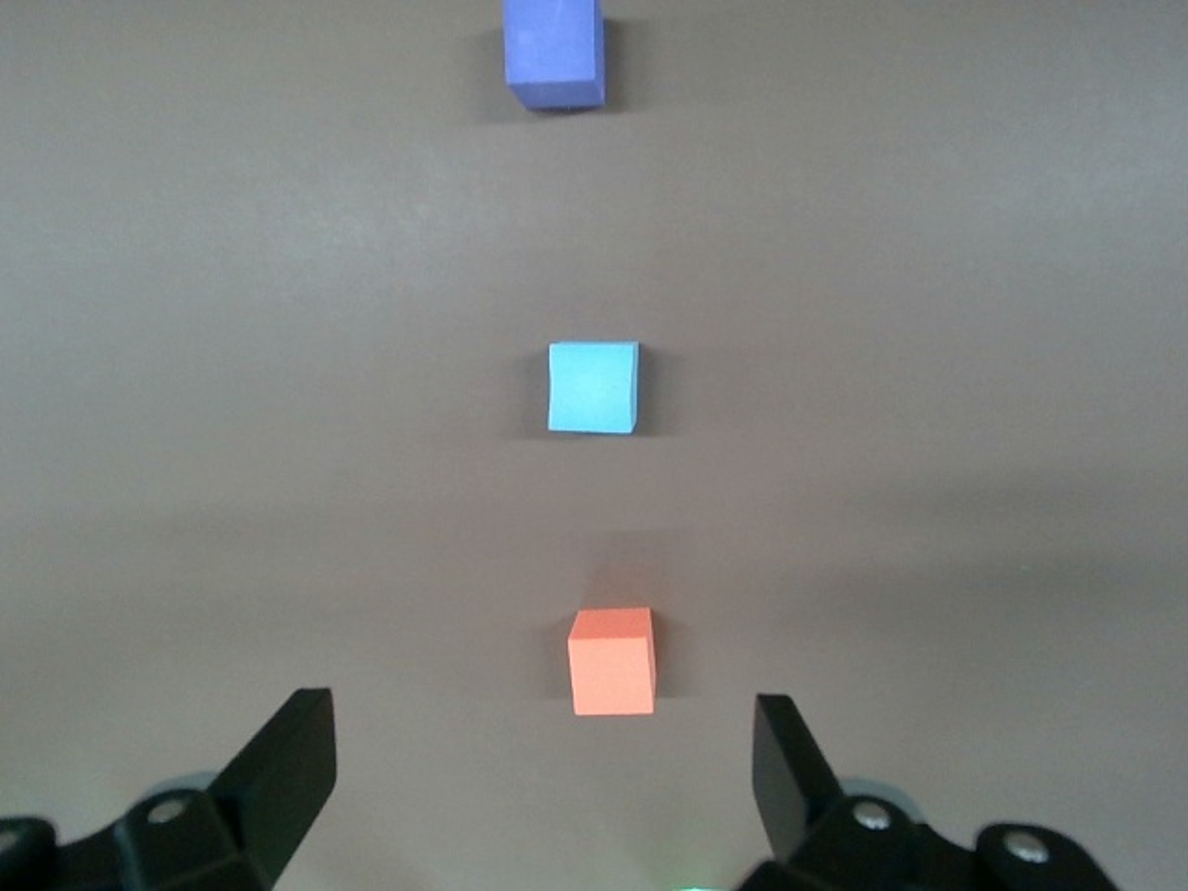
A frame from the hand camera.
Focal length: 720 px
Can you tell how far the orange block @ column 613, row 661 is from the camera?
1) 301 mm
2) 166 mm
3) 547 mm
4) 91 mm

3) 547 mm

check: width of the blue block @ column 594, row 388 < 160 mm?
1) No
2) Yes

2) Yes

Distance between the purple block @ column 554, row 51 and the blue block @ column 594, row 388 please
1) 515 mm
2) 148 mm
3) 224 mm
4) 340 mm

3) 224 mm

